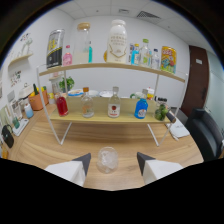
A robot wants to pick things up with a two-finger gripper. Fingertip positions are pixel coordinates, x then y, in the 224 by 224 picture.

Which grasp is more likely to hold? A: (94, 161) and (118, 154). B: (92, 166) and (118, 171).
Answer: A

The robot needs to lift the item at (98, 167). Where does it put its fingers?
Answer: [[94, 160], [120, 161]]

